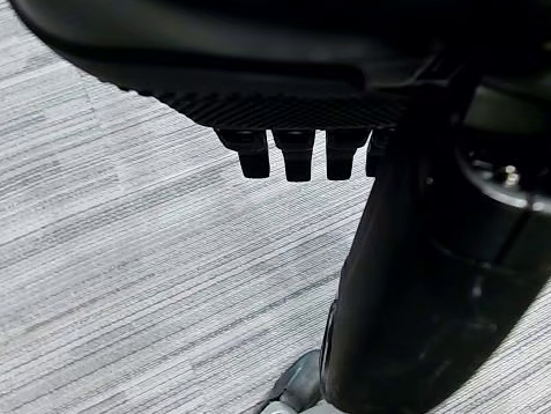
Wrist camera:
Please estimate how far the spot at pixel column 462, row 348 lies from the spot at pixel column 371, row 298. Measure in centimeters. approx 1.8 centimeters
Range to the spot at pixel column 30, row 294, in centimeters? Depth: 63.1 centimeters.
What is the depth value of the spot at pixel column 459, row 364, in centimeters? I'd estimate 6.1 centimeters.
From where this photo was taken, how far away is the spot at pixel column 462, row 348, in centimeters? About 5.8 centimeters.
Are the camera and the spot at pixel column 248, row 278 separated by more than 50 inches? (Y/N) N
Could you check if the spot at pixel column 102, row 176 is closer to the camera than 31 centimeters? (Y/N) N
